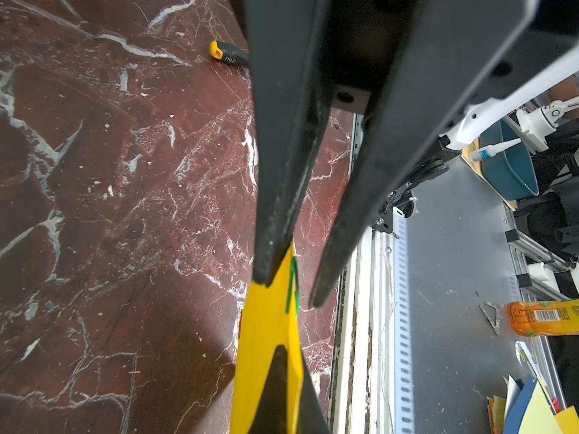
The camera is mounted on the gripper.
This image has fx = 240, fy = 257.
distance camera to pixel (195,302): 26.3cm
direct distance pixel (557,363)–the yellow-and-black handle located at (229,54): 94.7cm
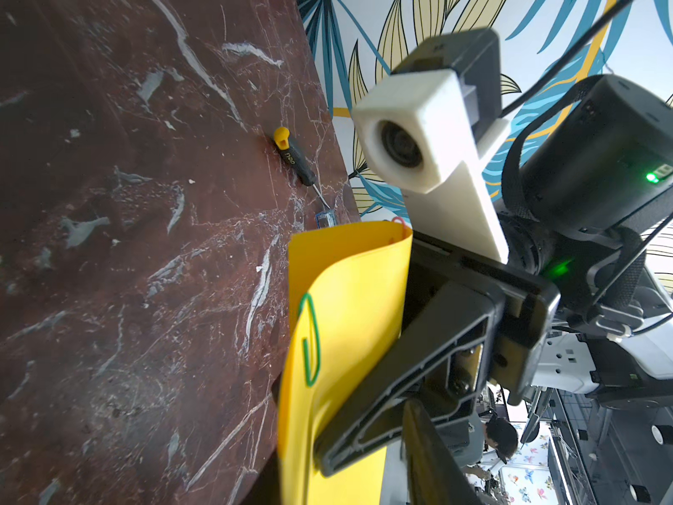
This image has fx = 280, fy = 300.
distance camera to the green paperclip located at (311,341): 8.1cm
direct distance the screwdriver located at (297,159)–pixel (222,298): 19.2cm
